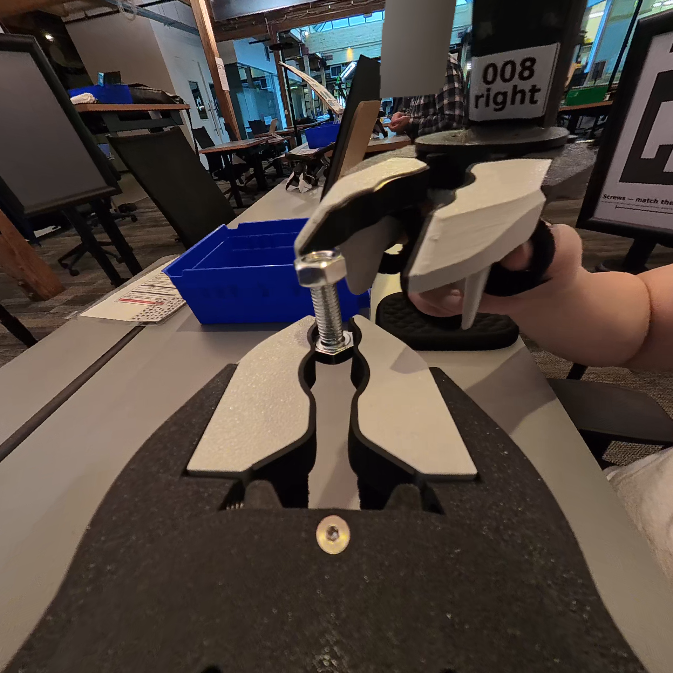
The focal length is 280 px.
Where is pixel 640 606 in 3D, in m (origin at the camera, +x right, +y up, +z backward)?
(0.184, -0.163, -0.171)

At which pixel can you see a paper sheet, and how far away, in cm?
(145, 302), 55.4 cm

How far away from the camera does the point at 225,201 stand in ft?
4.537

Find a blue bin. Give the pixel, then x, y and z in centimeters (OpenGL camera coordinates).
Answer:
[255,277], at (-11.2, 8.2, -38.9)

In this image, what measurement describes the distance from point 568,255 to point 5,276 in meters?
4.550

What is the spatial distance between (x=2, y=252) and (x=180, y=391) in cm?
295.1

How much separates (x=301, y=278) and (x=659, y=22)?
0.729m

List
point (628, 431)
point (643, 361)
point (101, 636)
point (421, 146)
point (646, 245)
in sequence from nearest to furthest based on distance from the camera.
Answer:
1. point (101, 636)
2. point (421, 146)
3. point (643, 361)
4. point (628, 431)
5. point (646, 245)

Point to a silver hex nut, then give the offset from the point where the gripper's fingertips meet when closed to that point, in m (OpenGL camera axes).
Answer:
[319, 267], offset (-0.004, 0.014, 0.055)

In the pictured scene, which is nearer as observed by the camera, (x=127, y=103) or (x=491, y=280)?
(x=491, y=280)

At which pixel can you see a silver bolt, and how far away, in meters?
[327, 313], 0.103 meters

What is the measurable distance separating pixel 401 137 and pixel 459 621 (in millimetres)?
2460

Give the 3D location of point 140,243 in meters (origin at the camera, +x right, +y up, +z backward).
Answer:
(-2.326, 1.102, -3.355)

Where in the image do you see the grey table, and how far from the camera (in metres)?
[109, 400], 0.353 metres

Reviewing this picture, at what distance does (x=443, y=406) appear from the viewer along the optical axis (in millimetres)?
81

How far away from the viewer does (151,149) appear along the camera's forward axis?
3.391ft

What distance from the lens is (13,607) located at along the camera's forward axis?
201 mm

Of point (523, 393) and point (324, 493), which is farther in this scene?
point (523, 393)

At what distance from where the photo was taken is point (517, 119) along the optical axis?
0.506 feet

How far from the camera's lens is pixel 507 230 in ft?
0.277

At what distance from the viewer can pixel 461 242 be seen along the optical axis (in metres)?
0.081

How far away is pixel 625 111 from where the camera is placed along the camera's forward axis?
480 mm
